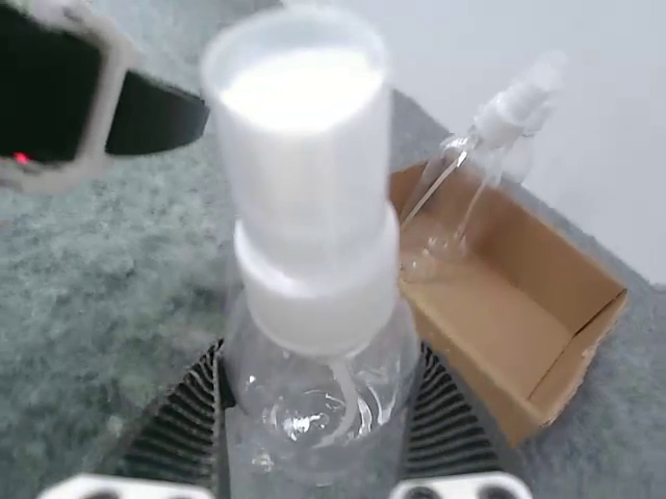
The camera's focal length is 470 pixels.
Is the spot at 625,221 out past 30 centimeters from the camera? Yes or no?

Yes.

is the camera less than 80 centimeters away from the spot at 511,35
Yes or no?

Yes.

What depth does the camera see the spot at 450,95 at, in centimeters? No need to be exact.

51 centimeters.

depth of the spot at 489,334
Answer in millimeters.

310 millimeters.

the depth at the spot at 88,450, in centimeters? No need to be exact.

19 centimeters.

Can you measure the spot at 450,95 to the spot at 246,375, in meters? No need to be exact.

0.46 meters.

